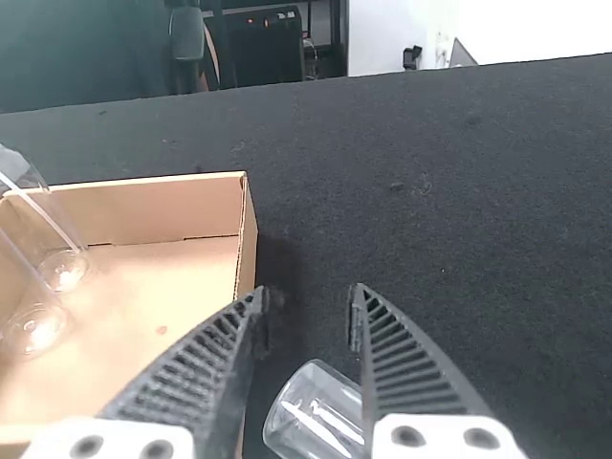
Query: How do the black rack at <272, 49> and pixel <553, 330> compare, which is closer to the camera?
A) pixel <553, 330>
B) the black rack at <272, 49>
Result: A
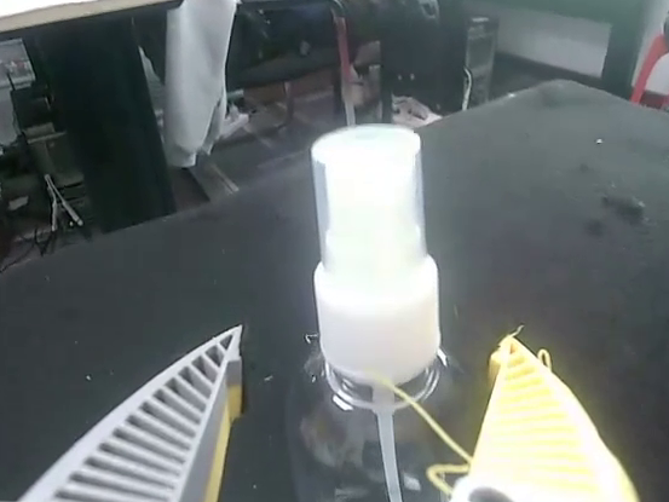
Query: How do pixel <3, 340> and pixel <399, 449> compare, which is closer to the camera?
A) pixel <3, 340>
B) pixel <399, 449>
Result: B
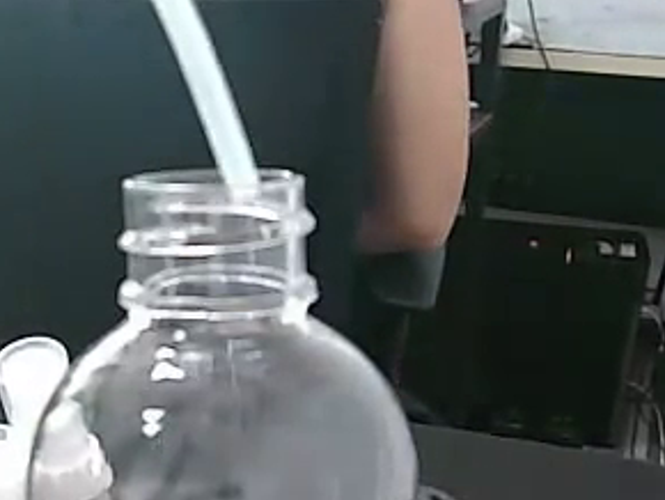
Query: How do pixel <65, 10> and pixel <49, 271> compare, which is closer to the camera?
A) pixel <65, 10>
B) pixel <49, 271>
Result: A
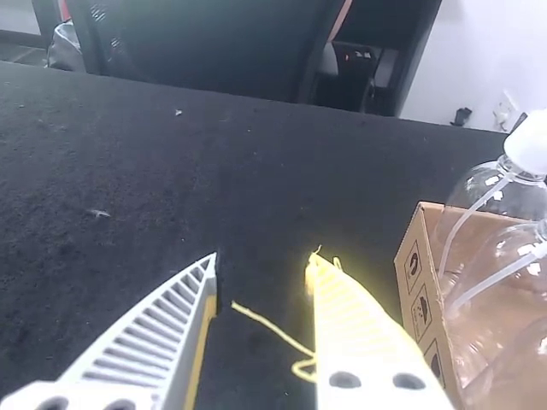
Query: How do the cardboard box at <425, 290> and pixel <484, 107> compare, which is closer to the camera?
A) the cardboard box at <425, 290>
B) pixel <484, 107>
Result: A
